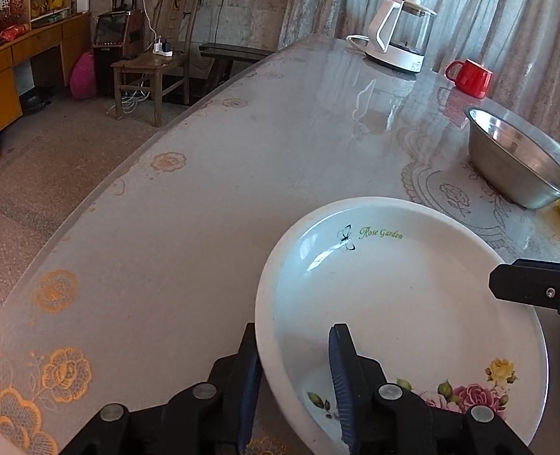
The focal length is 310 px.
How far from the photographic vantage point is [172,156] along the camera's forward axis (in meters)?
0.216

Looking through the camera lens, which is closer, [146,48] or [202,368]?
[202,368]

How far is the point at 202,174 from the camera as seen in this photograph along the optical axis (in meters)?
0.205

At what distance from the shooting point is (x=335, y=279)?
149 mm

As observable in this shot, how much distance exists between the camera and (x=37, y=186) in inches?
50.88

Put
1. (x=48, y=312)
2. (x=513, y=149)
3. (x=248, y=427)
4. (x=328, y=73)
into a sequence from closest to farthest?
1. (x=248, y=427)
2. (x=48, y=312)
3. (x=513, y=149)
4. (x=328, y=73)

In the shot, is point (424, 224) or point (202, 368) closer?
point (202, 368)

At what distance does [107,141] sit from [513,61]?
249.9 centimetres

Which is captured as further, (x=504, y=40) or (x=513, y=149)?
(x=504, y=40)

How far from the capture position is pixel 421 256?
0.164 m

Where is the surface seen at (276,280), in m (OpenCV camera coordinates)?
(-0.002, 0.021, 0.119)

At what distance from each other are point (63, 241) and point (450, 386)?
0.727 ft

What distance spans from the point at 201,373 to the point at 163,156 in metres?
0.162

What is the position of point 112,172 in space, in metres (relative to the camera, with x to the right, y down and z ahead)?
(-0.119, -0.041, 0.195)

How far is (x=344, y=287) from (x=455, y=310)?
6.6 centimetres

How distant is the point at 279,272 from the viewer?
122 millimetres

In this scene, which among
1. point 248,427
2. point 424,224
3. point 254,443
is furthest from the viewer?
point 424,224

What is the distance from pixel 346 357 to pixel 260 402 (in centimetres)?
4.4

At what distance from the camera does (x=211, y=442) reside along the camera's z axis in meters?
0.059

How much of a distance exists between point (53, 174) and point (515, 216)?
6.271 ft

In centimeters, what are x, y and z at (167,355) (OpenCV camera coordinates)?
(-4.9, 5.3, 11.7)

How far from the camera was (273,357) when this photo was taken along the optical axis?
3.74 inches

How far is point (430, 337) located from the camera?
0.134m
